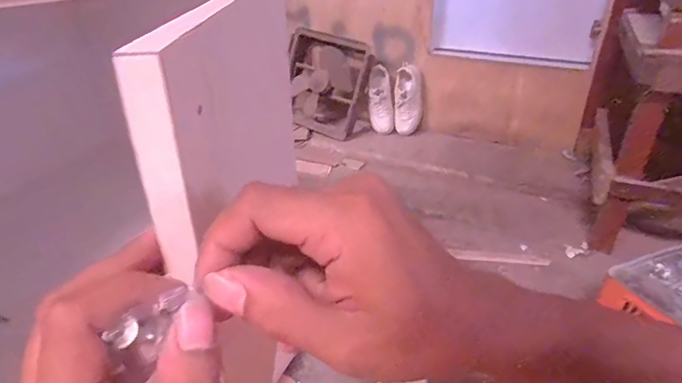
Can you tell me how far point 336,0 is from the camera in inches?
75.29

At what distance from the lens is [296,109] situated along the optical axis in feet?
6.254

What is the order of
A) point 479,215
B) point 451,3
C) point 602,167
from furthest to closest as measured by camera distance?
point 451,3 > point 479,215 > point 602,167

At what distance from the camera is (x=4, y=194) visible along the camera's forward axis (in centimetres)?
54.3

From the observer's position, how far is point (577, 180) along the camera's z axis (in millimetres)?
1580

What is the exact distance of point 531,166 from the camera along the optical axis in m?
1.705

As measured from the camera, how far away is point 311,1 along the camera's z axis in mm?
1952

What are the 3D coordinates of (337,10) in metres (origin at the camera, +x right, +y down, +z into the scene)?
(-0.015, -0.780, 1.954)

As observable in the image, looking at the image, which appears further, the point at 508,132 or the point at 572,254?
the point at 508,132

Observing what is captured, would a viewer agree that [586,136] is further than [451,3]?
No

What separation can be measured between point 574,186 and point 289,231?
5.367 ft

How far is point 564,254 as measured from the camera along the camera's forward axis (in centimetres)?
128.8

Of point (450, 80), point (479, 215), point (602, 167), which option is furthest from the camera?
point (450, 80)

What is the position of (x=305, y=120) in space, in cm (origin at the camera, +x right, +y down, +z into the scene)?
(-15.1, -29.7, 190.7)

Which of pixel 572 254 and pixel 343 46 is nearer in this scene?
pixel 572 254

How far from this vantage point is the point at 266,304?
0.574 ft

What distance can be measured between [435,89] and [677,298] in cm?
126.9

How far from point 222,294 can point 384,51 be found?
1.884 m

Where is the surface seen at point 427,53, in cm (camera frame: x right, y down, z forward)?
(36.1, -57.4, 188.3)

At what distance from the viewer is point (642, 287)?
0.788 meters

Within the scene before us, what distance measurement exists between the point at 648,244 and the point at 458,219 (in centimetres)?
52.1

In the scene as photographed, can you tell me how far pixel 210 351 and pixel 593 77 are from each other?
1847 millimetres

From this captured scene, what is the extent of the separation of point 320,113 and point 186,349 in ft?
5.953
